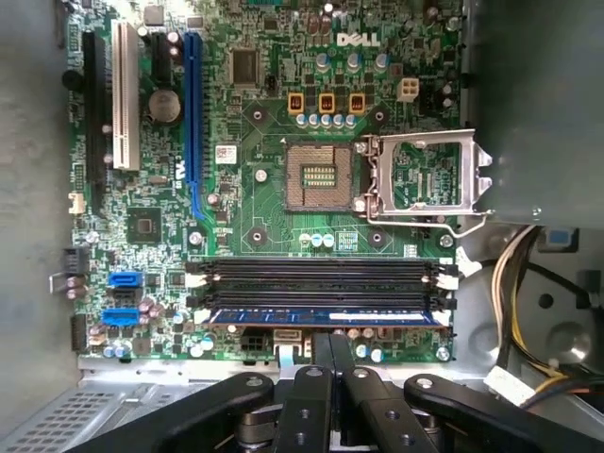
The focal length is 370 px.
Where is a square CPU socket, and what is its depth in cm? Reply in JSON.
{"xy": [319, 169], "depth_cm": 23.2}
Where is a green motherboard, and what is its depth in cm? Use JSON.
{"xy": [300, 77], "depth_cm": 23.0}
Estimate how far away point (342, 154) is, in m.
0.230
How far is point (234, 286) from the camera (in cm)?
23.5
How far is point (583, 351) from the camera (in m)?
0.247
